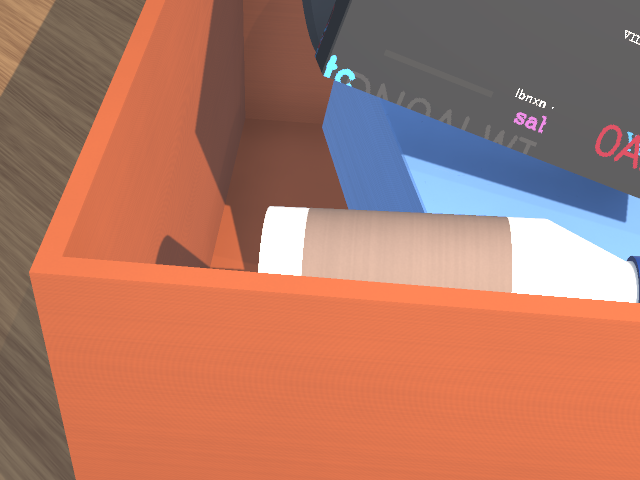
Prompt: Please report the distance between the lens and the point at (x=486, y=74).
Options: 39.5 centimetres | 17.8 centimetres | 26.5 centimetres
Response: 39.5 centimetres

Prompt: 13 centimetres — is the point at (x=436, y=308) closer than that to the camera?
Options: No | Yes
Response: No

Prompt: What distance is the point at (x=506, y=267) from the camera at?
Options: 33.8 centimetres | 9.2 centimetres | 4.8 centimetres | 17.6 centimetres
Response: 33.8 centimetres

